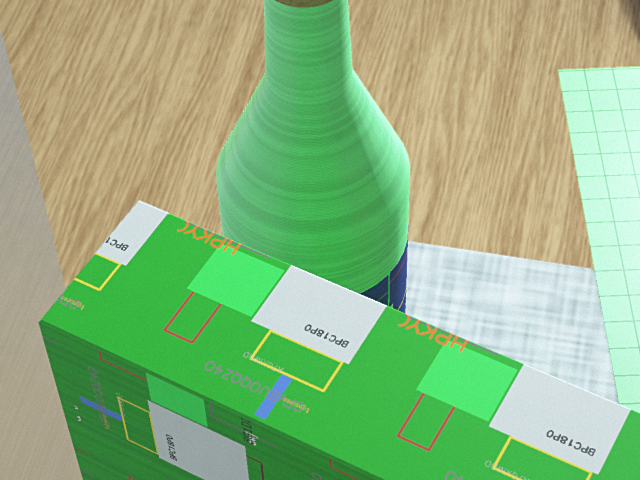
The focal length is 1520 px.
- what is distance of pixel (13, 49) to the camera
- About 215.8 centimetres.
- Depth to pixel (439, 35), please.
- 215.5 centimetres, roughly.
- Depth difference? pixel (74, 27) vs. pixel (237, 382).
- Close to 177.2 centimetres.
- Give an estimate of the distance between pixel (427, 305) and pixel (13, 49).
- approx 149.0 centimetres
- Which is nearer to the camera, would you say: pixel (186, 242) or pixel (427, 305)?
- Going with pixel (186, 242).
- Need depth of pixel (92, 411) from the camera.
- Estimated at 45.2 centimetres.
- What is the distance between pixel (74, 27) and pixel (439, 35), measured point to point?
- They're about 52.3 centimetres apart.
